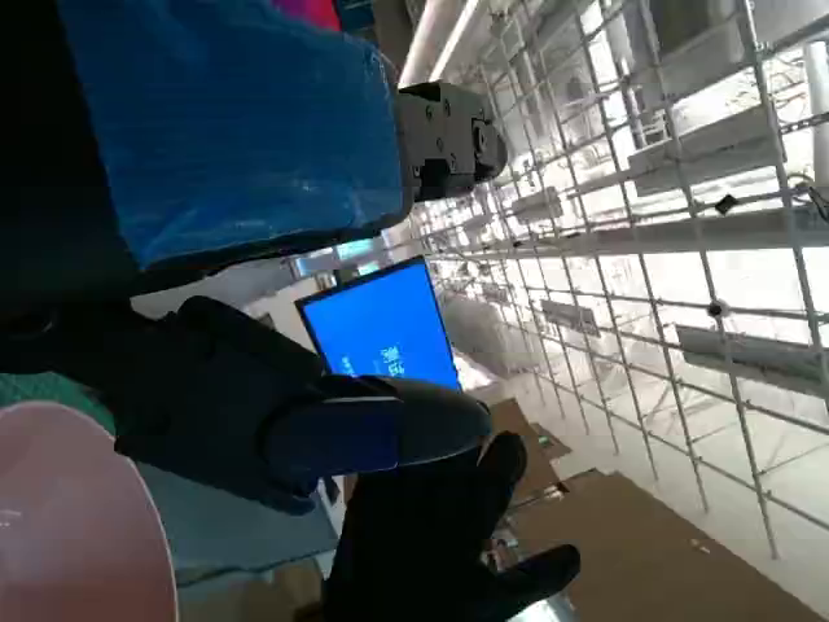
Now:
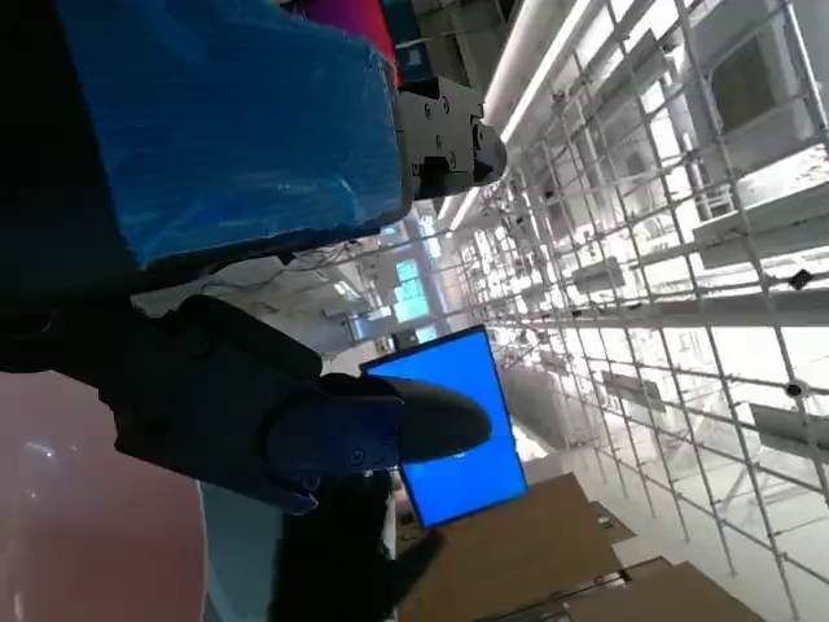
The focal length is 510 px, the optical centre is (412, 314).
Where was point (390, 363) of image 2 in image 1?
[331, 297]
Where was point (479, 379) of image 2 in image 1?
[420, 311]
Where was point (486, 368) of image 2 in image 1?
[428, 301]
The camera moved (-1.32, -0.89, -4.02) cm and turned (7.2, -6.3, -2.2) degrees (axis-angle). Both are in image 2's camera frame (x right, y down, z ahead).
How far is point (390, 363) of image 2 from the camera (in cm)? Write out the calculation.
Match in image 1: (331, 297)
Lens distortion: small
Without the rotation = (331, 297) rotated by (-7.2, 6.3, 2.2) degrees = (387, 359)
Shift in y = 359 - 363 = -4 px, too small to triangulate
Estimated depth: about 117.7 cm
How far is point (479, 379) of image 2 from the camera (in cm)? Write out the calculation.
Match in image 1: (420, 311)
Lens distortion: small
Without the rotation = (420, 311) rotated by (-7.2, 6.3, 2.2) degrees = (476, 377)
Shift in x = 476 - 479 = -3 px, too small to triangulate
Estimated depth: about 123.1 cm
